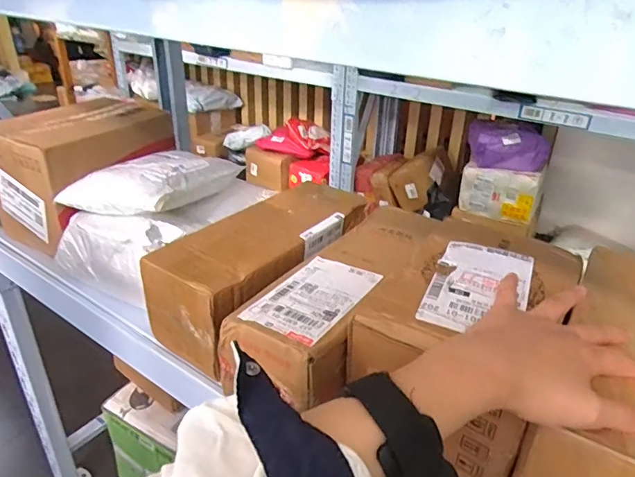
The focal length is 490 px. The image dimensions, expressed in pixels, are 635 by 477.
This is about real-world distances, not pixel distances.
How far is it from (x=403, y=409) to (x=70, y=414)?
1.53m

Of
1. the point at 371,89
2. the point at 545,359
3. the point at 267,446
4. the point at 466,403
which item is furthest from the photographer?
the point at 371,89

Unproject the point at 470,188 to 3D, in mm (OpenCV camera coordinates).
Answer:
(565, -186, 1814)

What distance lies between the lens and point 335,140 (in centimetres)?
214.0

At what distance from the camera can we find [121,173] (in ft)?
1.85

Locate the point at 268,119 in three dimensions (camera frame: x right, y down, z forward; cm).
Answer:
(-28.7, -69.9, 288.7)

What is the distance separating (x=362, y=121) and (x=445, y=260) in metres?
1.80

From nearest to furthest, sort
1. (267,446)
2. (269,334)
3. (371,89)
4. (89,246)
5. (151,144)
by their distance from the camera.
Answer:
(267,446) < (269,334) < (89,246) < (151,144) < (371,89)

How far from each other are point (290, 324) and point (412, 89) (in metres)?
1.60

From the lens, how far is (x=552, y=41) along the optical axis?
0.625 ft

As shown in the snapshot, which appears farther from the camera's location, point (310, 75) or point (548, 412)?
point (310, 75)

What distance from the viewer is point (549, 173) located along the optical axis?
201.8 centimetres

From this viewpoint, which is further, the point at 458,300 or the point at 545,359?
the point at 458,300

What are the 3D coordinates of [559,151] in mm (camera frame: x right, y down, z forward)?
(967, -348, 1965)

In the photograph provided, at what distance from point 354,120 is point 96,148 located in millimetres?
1502

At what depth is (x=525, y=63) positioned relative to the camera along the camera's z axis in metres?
0.20

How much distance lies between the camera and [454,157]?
2170 millimetres

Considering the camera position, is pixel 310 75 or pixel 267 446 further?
pixel 310 75

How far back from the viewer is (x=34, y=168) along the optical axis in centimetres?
61.6

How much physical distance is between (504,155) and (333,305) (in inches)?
58.33

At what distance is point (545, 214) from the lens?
208.3cm

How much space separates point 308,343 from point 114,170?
1.122 ft

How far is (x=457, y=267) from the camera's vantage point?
430mm
